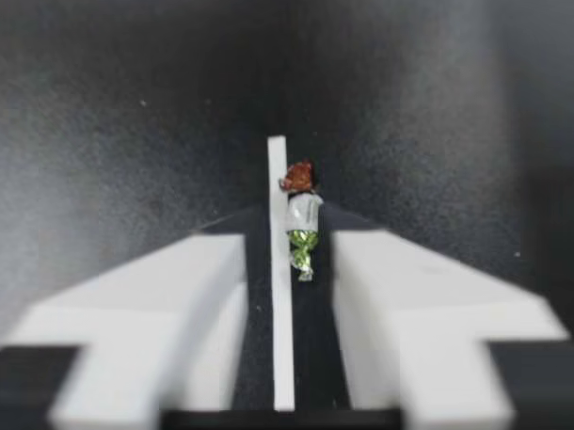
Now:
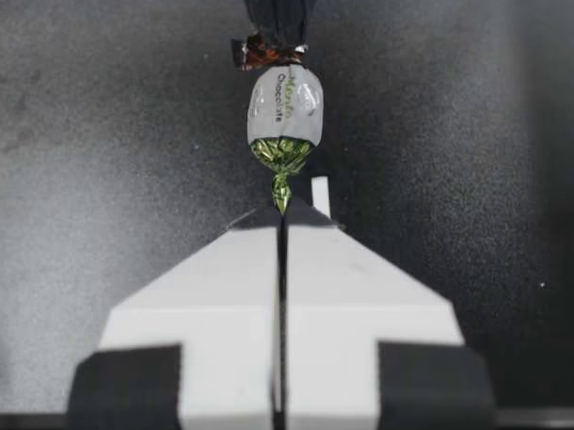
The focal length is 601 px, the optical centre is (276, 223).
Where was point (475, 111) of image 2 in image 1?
[446, 72]
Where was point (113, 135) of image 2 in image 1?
[48, 88]
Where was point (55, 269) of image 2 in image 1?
out of view
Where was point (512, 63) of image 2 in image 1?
[485, 24]
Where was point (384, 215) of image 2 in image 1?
[346, 177]
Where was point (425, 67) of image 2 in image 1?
[393, 25]
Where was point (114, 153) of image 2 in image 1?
[48, 107]
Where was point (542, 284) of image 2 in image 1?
[517, 254]
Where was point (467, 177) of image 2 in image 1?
[436, 139]
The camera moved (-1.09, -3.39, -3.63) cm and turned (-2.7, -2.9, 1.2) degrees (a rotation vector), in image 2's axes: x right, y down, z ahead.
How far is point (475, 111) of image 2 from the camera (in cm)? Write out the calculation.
Same point in image 1: (446, 72)
Lens distortion: small
Without the rotation = (446, 72) rotated by (2.7, 2.9, -1.2) degrees = (478, 35)
Shift in y = 35 − 111 = -76 px
Pixels from centre = 35 − 223 = -188 px
Depth = (focal length × move down − pixels from centre × move ahead) ÷ shift = (601 × (-3.39) − (-188) × (-3.63)) ÷ (-76) = (-2037.39 − 682.44) ÷ (-76) = -2719.83 ÷ (-76) = 35.8 cm
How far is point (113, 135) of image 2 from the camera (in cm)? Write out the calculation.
Same point in image 1: (48, 88)
Lens distortion: small
Without the rotation = (48, 88) rotated by (2.7, 2.9, -1.2) degrees = (77, 65)
Shift in y = 65 − 135 = -70 px
Pixels from centre = 65 − 223 = -158 px
Depth = (focal length × move down − pixels from centre × move ahead) ÷ shift = (601 × (-3.39) − (-158) × (-3.63)) ÷ (-70) = (-2037.39 − 573.54) ÷ (-70) = -2610.93 ÷ (-70) = 37.3 cm
